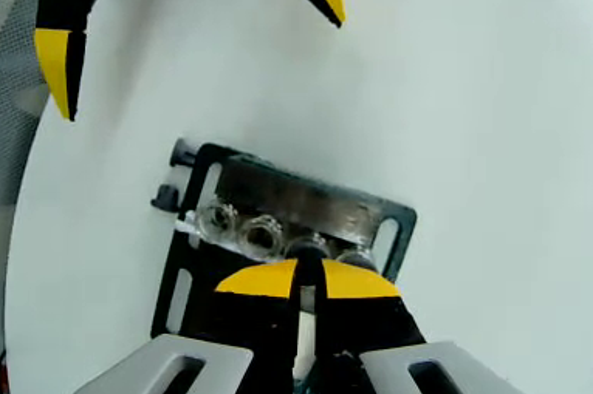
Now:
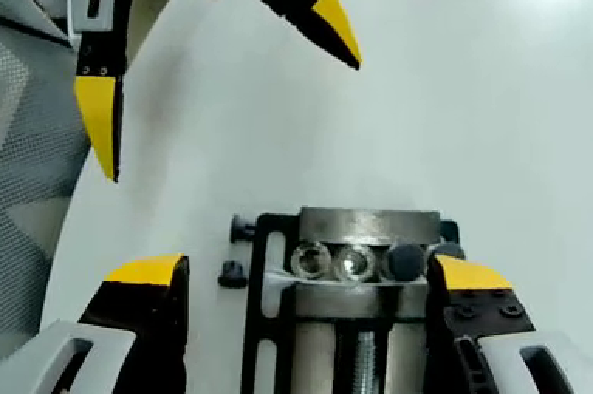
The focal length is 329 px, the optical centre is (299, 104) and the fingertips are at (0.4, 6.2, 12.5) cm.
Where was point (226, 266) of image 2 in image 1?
[161, 189]
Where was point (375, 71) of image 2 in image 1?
[377, 20]
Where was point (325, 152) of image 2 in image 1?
[295, 92]
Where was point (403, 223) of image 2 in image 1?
[337, 209]
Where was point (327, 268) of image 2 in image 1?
[232, 231]
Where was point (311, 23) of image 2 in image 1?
out of view
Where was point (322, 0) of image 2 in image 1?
out of view
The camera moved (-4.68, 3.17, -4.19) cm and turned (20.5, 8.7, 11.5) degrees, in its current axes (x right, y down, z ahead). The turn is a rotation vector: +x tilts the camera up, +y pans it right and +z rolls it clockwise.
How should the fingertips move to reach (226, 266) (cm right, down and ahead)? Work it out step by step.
In image 1: (161, 189)
Lens distortion: significant, but it mostly cancels in the depth
Without the rotation = (161, 189) rotated by (-20.5, -8.7, -11.5) degrees = (100, 392)
Disparity in x = 100 - 226 = -126 px
Pixels from centre = 100 - 299 = -199 px
Depth = (focal length * move right - pixels from centre * move ahead) / disparity = (329 * (-4.68) - (-199) * (-4.19)) / (-126) = (-1539.72 - 833.81) / (-126) = -2373.53 / (-126) = 18.8 cm
Right of the camera: about -4.7 cm
Down from the camera: about 10.3 cm
Offset = (right, down, depth) - fingertips = (-4.7, 10.3, 18.8) - (0.4, 6.2, 12.5) = (-5.1, 4.1, 6.3) cm
Is that point where the fingertips would close? no
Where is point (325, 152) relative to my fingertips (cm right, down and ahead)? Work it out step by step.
In image 1: (295, 92)
Lens distortion: small
Without the rotation = (295, 92) rotated by (-20.5, -8.7, -11.5) degrees = (253, 220)
Disparity in x = 253 - 325 = -72 px
Pixels from centre = 253 - 299 = -46 px
Depth = (focal length * move right - pixels from centre * move ahead) / disparity = (329 * (-4.68) - (-46) * (-4.19)) / (-72) = (-1539.72 - 192.74) / (-72) = -1732.46 / (-72) = 24.1 cm
Right of the camera = (x - centre x) * depth / focal length = (325 - 299) * 24.1 / 329 = 1.9 cm
Down from the camera = (y - centre y) * depth / focal length = (152 - 104) * 24.1 / 329 = 3.5 cm
Offset = (right, down, depth) - fingertips = (1.9, 3.5, 24.1) - (0.4, 6.2, 12.5) = (1.5, -2.7, 11.6) cm
Is that point where the fingertips would close? no
